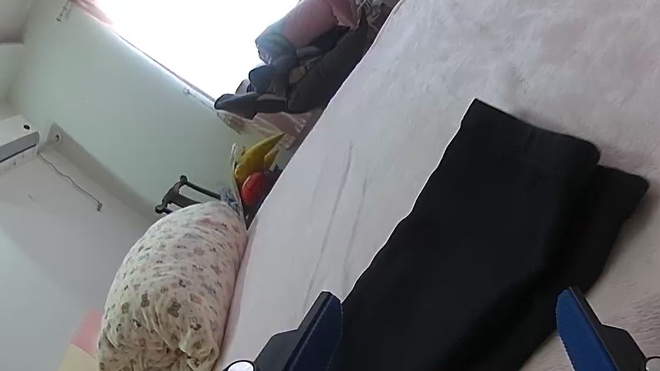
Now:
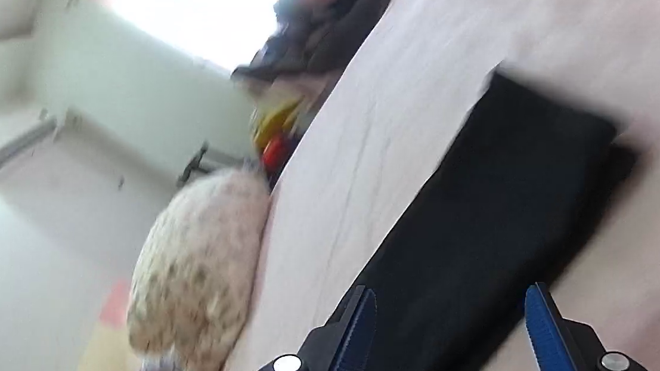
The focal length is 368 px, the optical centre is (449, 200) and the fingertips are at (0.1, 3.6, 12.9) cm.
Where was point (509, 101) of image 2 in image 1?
[490, 130]
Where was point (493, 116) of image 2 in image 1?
[473, 146]
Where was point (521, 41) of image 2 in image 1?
[510, 77]
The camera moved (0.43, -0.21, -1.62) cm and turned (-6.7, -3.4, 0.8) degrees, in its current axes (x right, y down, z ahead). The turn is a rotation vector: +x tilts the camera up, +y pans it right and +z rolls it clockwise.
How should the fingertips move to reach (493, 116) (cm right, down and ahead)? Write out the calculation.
Match in image 1: (473, 146)
Lens distortion: too large to triangulate
Depth by eye ~ 25.1 cm
Right of the camera ~ 3.1 cm
Down from the camera ~ -5.9 cm
From the fingertips = (right, down, depth) - fingertips = (3.1, -5.9, 25.1) - (0.1, 3.6, 12.9) = (3.0, -9.5, 12.2) cm
Between the fingers? no
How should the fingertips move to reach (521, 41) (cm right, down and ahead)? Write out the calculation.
Match in image 1: (510, 77)
Lens distortion: too large to triangulate
Depth by eye ~ 29.1 cm
Right of the camera ~ 6.2 cm
Down from the camera ~ -13.6 cm
From the fingertips = (right, down, depth) - fingertips = (6.2, -13.6, 29.1) - (0.1, 3.6, 12.9) = (6.1, -17.2, 16.2) cm
Between the fingers? no
